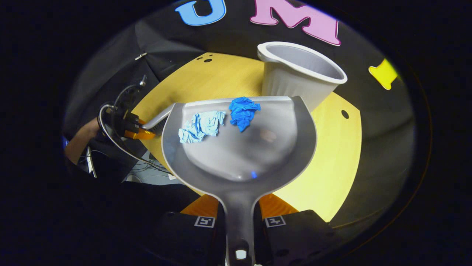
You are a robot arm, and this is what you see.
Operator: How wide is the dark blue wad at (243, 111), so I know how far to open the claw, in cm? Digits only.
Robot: 3.8
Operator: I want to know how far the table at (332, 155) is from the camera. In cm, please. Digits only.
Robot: 20.8
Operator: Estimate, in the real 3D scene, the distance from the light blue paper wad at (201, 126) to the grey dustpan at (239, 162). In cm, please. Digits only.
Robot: 7.7
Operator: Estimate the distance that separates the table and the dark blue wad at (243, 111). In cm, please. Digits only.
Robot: 23.9
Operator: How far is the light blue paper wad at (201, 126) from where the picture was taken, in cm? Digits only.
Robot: 16.0
